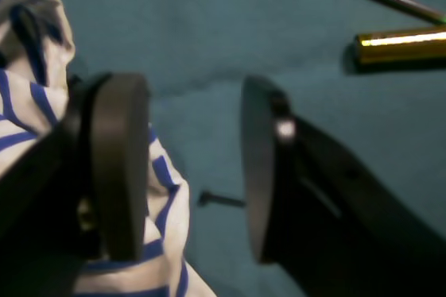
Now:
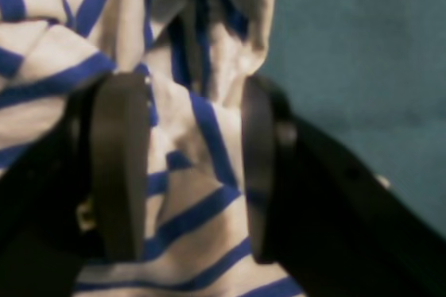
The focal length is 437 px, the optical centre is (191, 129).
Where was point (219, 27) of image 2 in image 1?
[46, 37]
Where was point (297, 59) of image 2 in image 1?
[113, 53]
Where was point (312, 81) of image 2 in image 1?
[125, 67]
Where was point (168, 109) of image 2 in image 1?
[16, 92]
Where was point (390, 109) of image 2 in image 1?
[180, 80]
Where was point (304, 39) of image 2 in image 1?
[116, 39]
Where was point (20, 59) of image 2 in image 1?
out of view
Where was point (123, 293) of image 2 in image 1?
out of view
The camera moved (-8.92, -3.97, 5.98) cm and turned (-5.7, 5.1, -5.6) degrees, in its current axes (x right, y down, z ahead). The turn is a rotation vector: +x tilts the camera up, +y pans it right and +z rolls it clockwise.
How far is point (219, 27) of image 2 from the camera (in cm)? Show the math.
In image 1: (46, 37)
Lens distortion: small
Corrected for the turn = (46, 37) rotated by (5.7, -5.1, 5.6) degrees = (9, -30)
Shift in x = 9 - 219 = -210 px
Pixels from centre = 9 - 191 = -182 px
Depth = (focal length * move right - pixels from centre * move ahead) / shift = (437 * (-8.92) - (-182) * 5.98) / (-210) = (-3898.04 - (-1088.36)) / (-210) = -2809.68 / (-210) = 13.4 cm
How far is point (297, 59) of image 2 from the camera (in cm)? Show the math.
In image 1: (113, 53)
Lens distortion: small
Corrected for the turn = (113, 53) rotated by (5.7, -5.1, 5.6) degrees = (80, -4)
Shift in x = 80 - 297 = -217 px
Pixels from centre = 80 - 191 = -111 px
Depth = (focal length * move right - pixels from centre * move ahead) / shift = (437 * (-8.92) - (-111) * 5.98) / (-217) = (-3898.04 - (-663.78)) / (-217) = -3234.26 / (-217) = 14.9 cm
